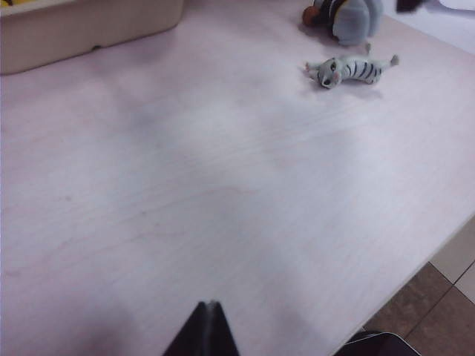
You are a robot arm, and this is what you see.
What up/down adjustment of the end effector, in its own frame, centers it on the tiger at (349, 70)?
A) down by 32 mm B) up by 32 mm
B) up by 32 mm
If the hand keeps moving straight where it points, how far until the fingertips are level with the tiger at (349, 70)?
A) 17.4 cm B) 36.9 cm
A) 17.4 cm
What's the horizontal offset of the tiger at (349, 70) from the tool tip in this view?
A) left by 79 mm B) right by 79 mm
B) right by 79 mm
